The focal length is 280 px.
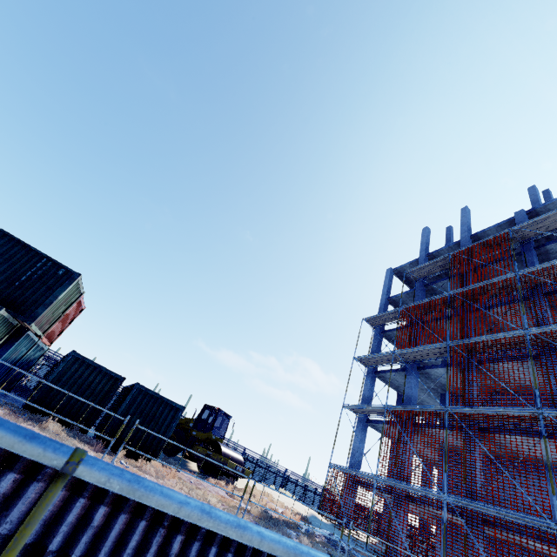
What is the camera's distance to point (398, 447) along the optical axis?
688 inches

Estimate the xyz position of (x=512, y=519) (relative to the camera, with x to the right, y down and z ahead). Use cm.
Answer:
(895, 921, 1066)

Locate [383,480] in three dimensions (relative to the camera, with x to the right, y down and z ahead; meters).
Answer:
(6.04, 11.66, 16.05)

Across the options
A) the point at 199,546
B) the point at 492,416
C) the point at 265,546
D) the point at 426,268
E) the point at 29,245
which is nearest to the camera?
the point at 265,546

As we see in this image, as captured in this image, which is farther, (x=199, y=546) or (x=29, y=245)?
(x=29, y=245)

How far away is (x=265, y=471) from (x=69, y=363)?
16.8 metres

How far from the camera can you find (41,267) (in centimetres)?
1146

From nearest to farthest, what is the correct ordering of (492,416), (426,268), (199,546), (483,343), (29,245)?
(199,546), (29,245), (492,416), (483,343), (426,268)

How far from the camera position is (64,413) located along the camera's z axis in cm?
1091

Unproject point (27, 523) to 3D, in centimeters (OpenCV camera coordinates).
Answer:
(-39, 38, 44)

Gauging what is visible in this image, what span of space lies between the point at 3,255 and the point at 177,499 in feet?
49.2

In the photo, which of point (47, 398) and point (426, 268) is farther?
point (426, 268)

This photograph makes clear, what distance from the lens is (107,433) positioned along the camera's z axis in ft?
36.0

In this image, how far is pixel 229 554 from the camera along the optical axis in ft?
23.9

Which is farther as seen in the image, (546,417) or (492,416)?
(492,416)

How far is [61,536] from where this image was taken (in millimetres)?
5867

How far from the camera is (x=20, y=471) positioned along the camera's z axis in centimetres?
590

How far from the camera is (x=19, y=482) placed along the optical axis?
5914 millimetres

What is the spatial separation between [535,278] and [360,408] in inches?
540

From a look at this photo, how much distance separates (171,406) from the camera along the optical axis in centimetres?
1251

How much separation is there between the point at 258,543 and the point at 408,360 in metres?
22.9

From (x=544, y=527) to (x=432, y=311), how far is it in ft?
44.5

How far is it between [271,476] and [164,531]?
56.7 feet
